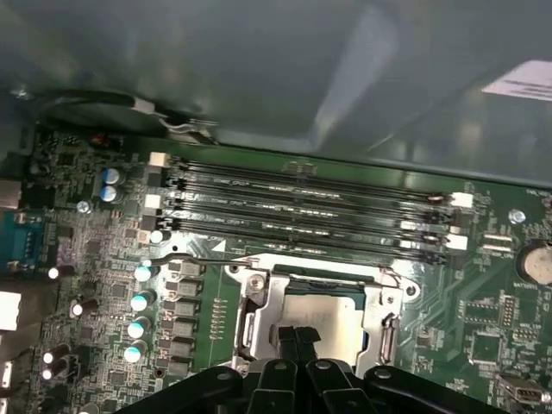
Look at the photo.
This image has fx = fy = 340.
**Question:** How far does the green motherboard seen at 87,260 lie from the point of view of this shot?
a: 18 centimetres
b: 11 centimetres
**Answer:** a

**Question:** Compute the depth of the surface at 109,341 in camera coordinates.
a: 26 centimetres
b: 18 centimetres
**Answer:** b

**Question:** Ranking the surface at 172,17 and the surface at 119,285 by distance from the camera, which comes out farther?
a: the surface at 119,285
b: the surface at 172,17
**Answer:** a

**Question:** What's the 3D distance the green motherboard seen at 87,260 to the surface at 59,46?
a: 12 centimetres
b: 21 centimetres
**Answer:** a

